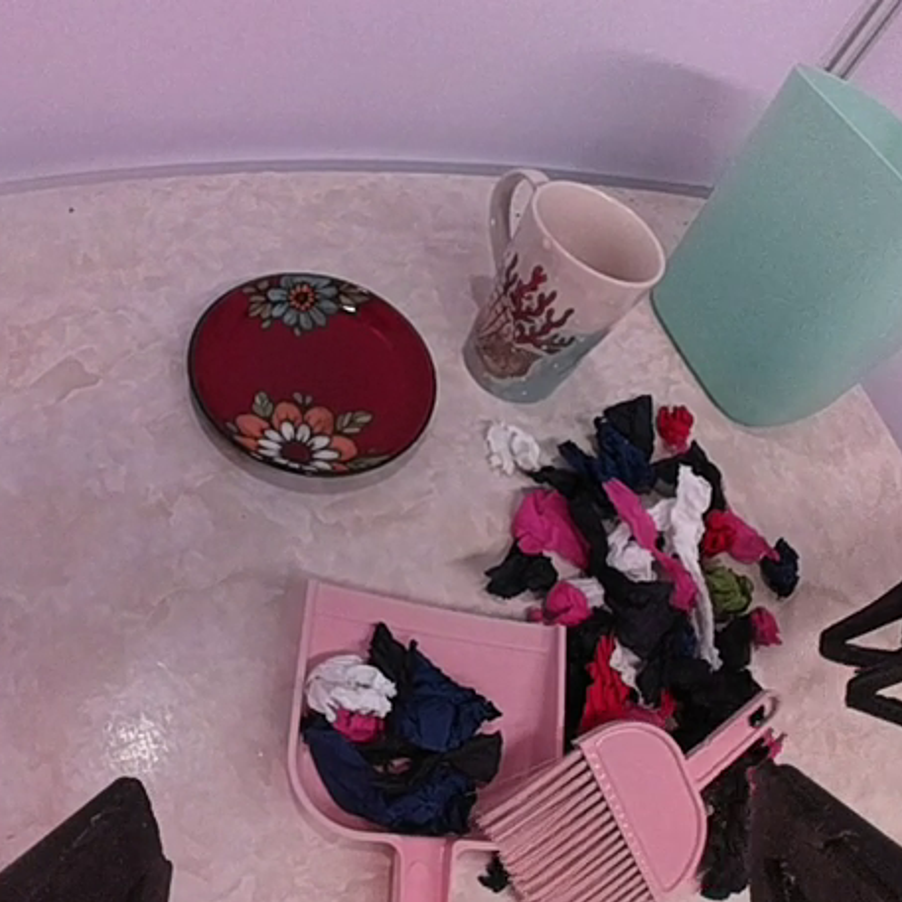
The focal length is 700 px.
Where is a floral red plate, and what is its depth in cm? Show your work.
Position in the image: (310, 374)
Endpoints: (194, 335), (428, 413)
Size in the image = √((428 − 194)² + (413 − 335)²) = 247 px
True size ≈ 15.6 cm
Distance = focal length × true size ÷ size in the image = 700 × 15.6 ÷ 247 = 44.2 cm
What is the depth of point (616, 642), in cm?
38.7
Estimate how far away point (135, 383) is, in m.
0.398
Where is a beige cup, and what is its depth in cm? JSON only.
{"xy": [537, 340], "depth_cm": 43.3}
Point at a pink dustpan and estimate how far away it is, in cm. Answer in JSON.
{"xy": [512, 662], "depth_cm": 37.0}
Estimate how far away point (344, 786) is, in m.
0.309
